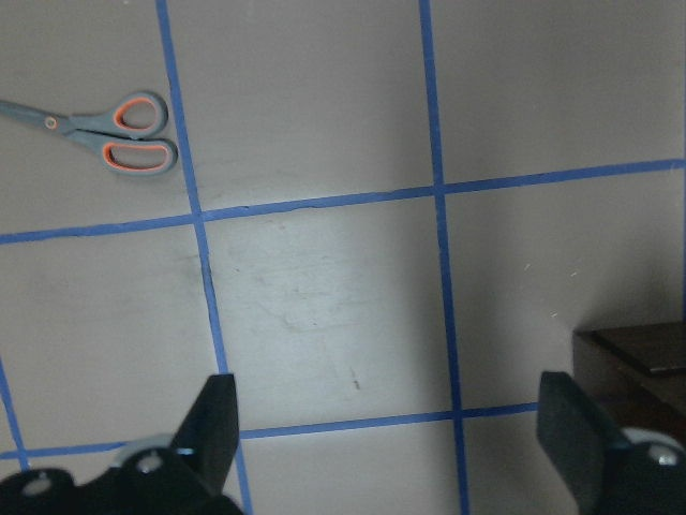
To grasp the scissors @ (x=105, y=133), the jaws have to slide left.
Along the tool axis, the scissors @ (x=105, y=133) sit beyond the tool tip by 33.4cm.
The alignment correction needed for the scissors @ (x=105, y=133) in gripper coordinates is 25.3cm to the left and 8.7cm up.
